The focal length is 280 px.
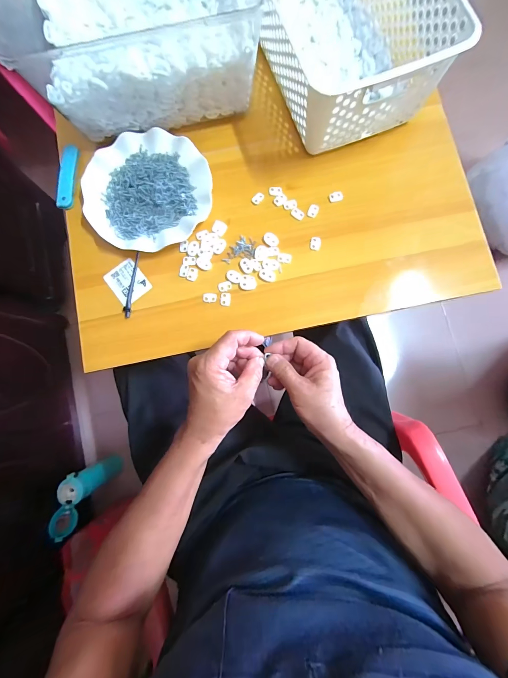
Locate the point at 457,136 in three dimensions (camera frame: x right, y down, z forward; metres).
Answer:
(0.788, -0.783, 1.089)

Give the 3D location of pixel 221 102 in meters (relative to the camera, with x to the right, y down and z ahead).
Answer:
(-0.046, -0.338, 0.404)

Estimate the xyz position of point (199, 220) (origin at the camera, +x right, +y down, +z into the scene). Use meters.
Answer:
(-0.078, -0.169, 0.400)

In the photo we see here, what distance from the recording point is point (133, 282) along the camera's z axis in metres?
0.413

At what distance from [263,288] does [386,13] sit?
0.459 meters

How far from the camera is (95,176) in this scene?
1.355 feet

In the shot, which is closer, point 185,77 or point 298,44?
point 185,77

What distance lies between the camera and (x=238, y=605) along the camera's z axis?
0.810 ft

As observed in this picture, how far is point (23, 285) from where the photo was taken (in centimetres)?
75.4

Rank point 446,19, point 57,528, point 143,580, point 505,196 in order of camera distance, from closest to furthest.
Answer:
point 143,580 → point 446,19 → point 57,528 → point 505,196

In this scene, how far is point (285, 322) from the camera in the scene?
0.404 m

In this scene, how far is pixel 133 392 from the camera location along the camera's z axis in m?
0.455

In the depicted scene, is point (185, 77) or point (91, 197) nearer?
point (185, 77)

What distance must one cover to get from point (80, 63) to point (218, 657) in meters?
0.643

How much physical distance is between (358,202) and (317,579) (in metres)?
0.462

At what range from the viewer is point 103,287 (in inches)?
16.14

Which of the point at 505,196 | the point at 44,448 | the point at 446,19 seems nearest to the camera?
the point at 446,19

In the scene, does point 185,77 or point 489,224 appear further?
point 489,224

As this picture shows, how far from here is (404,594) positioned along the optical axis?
0.858ft

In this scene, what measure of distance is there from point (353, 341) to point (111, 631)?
0.459 m

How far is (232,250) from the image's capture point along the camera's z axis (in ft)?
1.346

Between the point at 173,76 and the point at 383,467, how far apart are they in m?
0.533

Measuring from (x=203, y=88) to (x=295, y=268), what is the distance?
26.7cm
